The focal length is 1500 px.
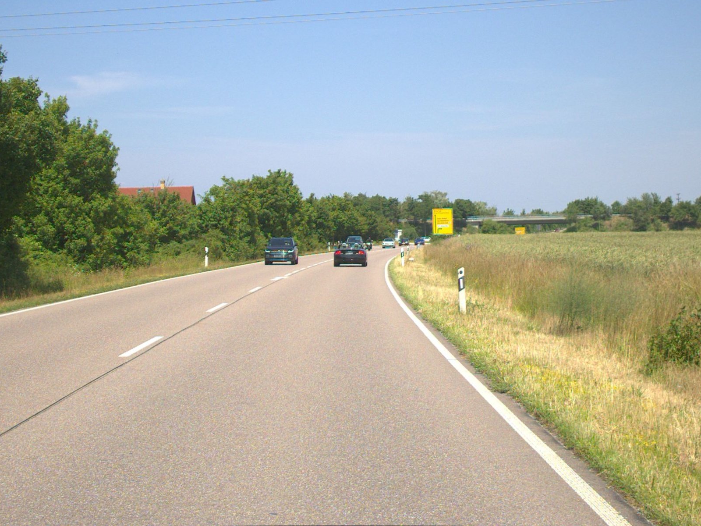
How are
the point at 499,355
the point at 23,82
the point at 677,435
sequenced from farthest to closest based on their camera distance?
the point at 23,82 > the point at 499,355 > the point at 677,435

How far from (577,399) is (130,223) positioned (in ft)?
189

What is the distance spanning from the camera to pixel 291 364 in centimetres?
1843

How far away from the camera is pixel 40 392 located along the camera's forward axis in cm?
1495

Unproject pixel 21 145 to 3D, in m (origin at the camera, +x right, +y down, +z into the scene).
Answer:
(-8.72, -3.09, 39.65)

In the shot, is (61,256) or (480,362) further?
(61,256)

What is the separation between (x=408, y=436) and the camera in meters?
11.7

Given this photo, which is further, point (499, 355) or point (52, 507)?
point (499, 355)

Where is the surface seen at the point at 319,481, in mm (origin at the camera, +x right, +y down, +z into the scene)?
(-195, 1375, 9527)

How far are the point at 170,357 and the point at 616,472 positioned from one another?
10.5 m

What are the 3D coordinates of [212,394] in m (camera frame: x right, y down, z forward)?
(-1.36, 1.29, 14.80)

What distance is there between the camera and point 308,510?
8.42 meters

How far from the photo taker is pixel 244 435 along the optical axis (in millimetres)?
11748

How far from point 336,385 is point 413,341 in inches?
264

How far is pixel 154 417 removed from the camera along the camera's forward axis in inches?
509

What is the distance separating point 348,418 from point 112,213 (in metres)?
48.3

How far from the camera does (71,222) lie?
58511 mm

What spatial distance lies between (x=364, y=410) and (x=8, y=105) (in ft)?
90.4

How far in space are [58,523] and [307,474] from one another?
2101 mm

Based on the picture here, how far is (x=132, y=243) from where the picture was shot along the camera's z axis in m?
70.3

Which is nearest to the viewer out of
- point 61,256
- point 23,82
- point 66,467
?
point 66,467

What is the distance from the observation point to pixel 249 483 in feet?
31.2

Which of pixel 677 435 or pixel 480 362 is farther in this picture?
pixel 480 362
